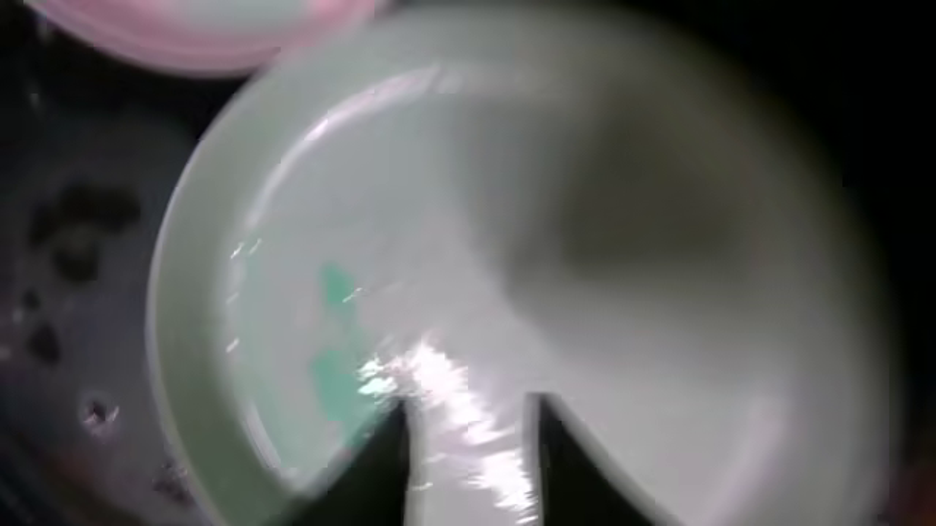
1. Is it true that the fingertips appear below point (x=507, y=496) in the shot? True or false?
false
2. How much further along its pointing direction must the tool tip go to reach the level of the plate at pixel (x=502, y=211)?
~4.9 cm
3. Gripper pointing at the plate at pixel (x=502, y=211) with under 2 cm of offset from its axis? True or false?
false
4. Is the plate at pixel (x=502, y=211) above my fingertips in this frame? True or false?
true
